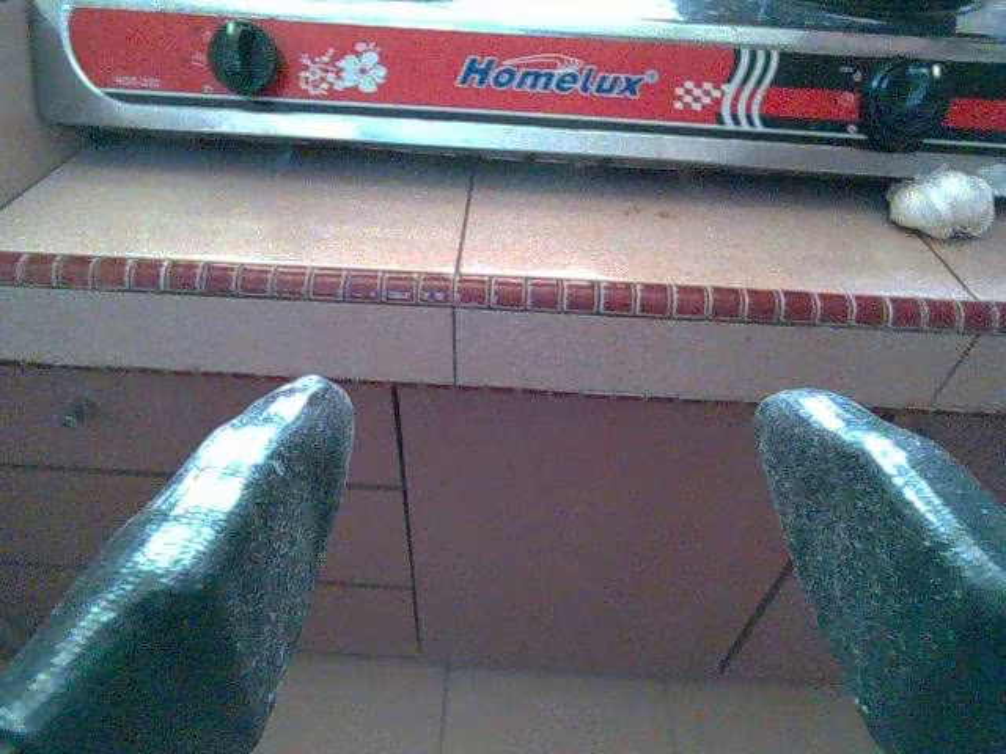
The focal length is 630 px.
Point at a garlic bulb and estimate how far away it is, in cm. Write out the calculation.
Location: (940, 200)
Edge pixels: (938, 171), (944, 240)
Span in the image = √((944 - 938)² + (240 - 171)²) = 69 px
Actual span ≈ 4.1 cm
Depth = focal length × actual span / span in the image = 630 × 4.1 / 69 = 37.4 cm
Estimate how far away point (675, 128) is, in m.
0.387
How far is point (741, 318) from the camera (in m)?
0.332
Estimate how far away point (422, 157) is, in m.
0.433
